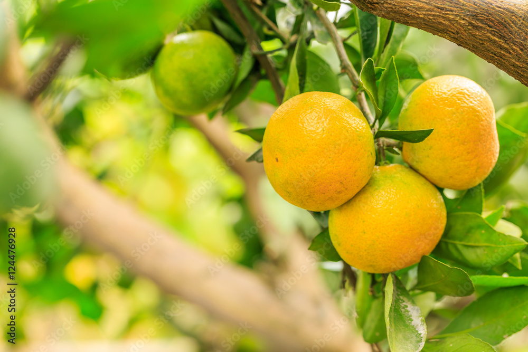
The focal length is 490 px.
Along the camera's viewing axis, the orange at <318, 151> is 26 cm out.
Measured point to point, the green unripe orange at <194, 72> and the orange at <318, 151> are 14 cm apart.
In terms of distance to the camera, between the green leaf at <297, 70> and the green unripe orange at <194, 72> the larger belongs to the green unripe orange.
For the surface at <370, 211> versus the surface at <320, 67>, closer to the camera is the surface at <370, 211>.
distance from the green leaf at <297, 70> to the surface at <320, 67> is roughly 4 cm
Checking the surface at <9, 172> against the surface at <453, 8>, the farther from the camera turns out to be the surface at <453, 8>.
